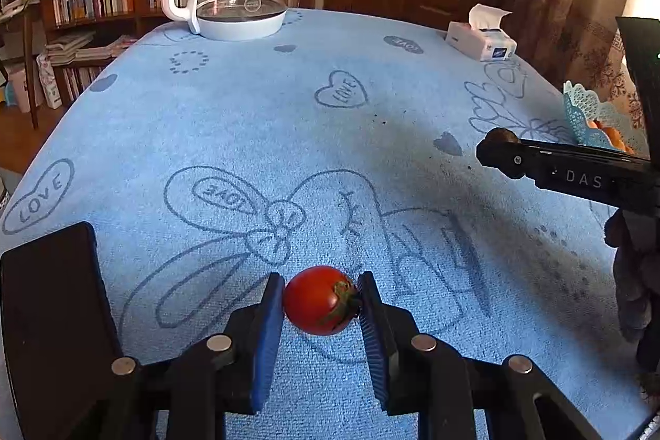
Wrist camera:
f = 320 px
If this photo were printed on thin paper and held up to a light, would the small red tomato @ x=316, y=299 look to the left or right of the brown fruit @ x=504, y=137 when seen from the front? left
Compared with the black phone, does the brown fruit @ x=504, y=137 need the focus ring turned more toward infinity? yes
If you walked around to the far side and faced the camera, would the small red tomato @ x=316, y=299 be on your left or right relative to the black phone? left
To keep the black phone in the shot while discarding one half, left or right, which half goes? right
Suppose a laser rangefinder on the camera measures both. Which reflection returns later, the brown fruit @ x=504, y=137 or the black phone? the brown fruit
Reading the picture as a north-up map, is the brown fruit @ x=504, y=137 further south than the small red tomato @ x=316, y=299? no
